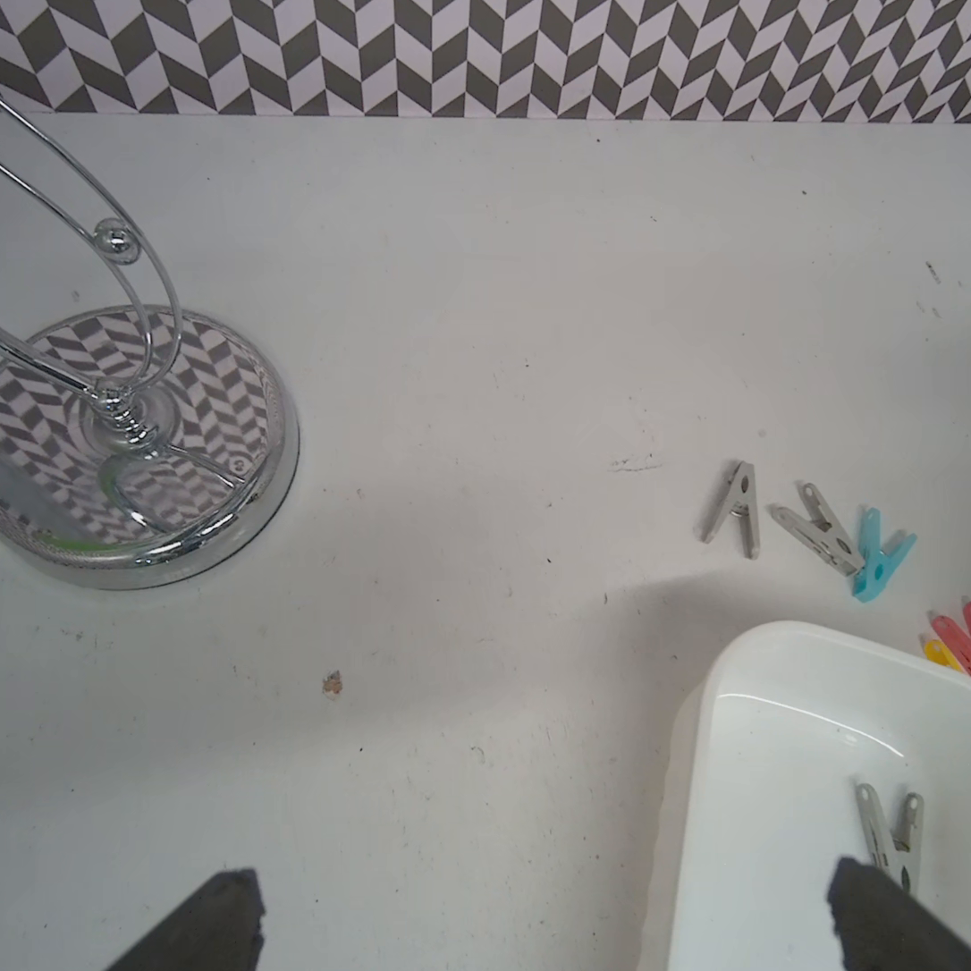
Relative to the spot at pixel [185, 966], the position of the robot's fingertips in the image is higher.
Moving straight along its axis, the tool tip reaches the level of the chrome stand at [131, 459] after 225 mm.
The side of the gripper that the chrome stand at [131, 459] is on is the left.
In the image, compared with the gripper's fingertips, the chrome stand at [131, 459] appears higher.
